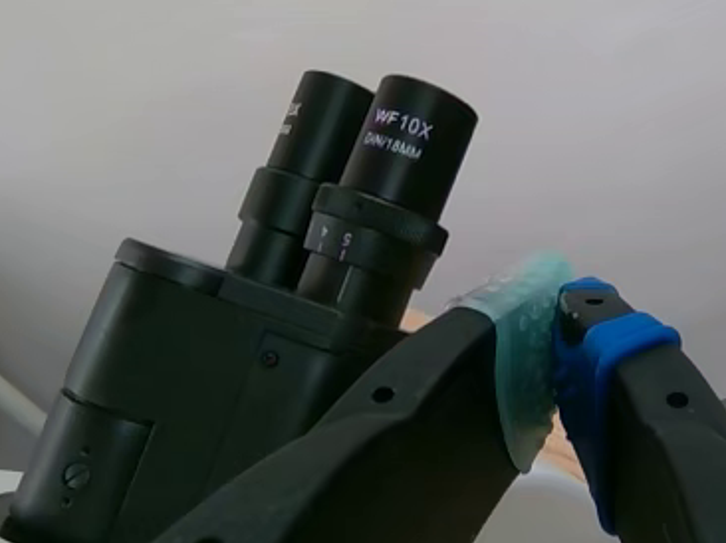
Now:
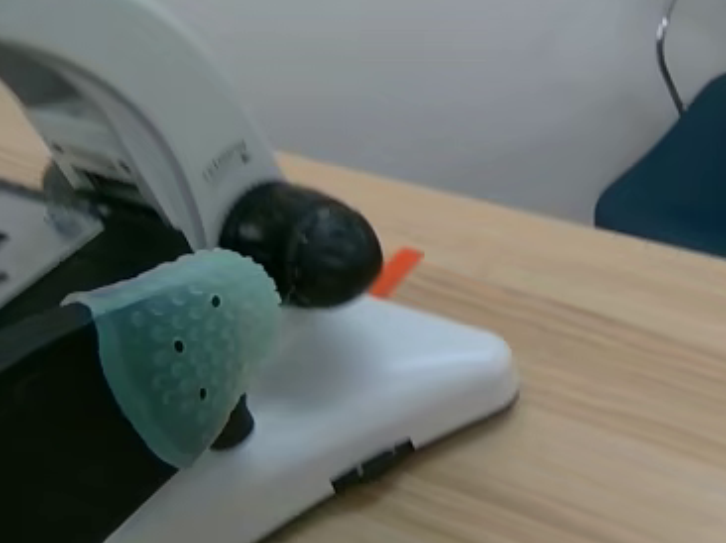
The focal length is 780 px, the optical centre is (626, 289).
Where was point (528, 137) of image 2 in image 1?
out of view
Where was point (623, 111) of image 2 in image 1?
out of view
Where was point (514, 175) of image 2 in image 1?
out of view
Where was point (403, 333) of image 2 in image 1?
out of view
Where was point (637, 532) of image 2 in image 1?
out of view
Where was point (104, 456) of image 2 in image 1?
on the gripper
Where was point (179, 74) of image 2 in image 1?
[557, 525]
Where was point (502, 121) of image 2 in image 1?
out of view
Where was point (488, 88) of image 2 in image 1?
out of view
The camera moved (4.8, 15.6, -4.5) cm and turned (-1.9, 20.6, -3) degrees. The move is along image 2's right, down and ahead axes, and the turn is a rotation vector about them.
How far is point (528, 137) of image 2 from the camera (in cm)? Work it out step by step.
Match in image 1: out of view, so can't triangulate
Depth ≈ 133.3 cm
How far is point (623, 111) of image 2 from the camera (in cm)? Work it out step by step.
Match in image 1: out of view, so can't triangulate
Depth ≈ 135.5 cm
